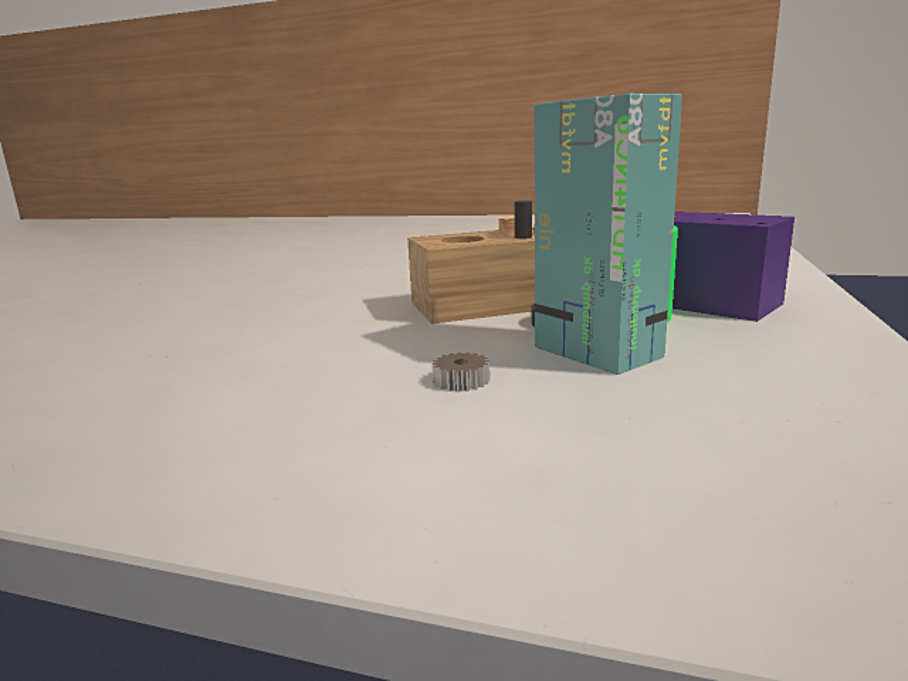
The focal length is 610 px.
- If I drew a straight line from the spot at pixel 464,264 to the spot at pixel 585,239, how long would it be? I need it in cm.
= 13.2
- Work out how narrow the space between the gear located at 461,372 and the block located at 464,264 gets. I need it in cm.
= 10.6
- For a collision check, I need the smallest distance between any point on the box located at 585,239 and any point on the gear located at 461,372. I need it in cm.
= 5.6
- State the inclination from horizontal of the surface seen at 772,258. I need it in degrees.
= 90
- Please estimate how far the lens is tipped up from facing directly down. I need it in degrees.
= 72
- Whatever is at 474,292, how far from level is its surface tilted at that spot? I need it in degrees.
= 90
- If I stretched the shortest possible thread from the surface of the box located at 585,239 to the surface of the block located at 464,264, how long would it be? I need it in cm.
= 6.8
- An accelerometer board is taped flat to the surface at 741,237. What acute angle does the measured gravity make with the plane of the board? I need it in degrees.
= 0
